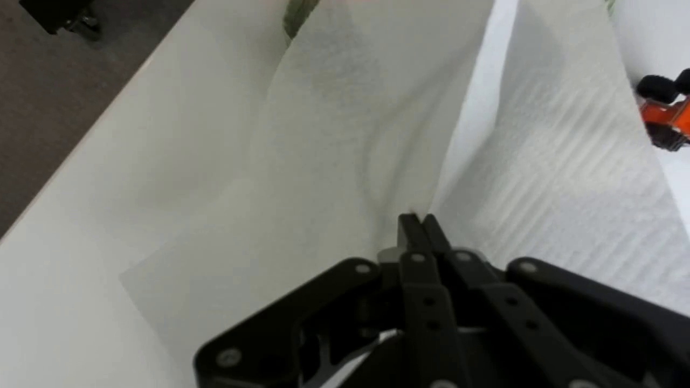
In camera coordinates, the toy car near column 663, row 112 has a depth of 27.1 centimeters.
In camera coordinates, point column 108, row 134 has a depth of 27.4 centimeters.
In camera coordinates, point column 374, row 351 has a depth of 9.2 centimeters.
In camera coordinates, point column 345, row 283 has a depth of 11.3 centimeters.
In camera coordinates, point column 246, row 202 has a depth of 29.2 centimeters.
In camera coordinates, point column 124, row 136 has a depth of 27.6 centimeters.
